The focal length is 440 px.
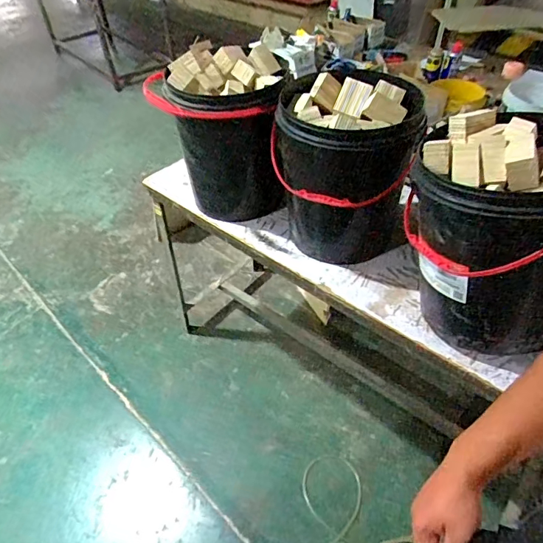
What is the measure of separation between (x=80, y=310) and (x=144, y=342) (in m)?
0.408

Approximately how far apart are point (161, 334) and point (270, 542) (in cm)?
100.7

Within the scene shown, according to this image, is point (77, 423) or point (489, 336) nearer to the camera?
point (489, 336)

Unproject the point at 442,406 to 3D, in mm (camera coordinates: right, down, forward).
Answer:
(603, 478, 1551)

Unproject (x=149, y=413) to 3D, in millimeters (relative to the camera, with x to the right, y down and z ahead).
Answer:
(-490, 570, 1762)

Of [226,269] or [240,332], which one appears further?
[226,269]

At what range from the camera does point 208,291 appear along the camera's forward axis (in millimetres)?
2055

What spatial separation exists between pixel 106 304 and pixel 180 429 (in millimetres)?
824

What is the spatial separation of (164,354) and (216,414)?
40.6cm

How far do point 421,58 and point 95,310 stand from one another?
1.931 m

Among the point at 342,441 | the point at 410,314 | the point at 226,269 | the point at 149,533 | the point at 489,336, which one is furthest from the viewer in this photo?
the point at 226,269

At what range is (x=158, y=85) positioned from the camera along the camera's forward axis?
3.463 feet

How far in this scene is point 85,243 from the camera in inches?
102.21

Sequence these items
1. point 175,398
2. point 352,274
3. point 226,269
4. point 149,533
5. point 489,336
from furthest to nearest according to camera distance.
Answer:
point 226,269
point 175,398
point 149,533
point 352,274
point 489,336

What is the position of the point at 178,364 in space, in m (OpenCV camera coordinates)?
(-0.409, 0.406, 1.925)

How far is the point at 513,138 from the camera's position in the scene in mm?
722

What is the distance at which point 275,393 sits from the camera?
5.887 feet

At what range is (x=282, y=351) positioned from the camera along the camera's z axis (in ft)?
6.276

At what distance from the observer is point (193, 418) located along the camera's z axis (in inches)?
68.13

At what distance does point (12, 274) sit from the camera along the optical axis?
7.808 ft

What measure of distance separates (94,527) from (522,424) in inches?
58.59

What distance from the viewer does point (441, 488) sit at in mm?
568

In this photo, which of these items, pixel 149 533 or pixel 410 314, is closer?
pixel 410 314
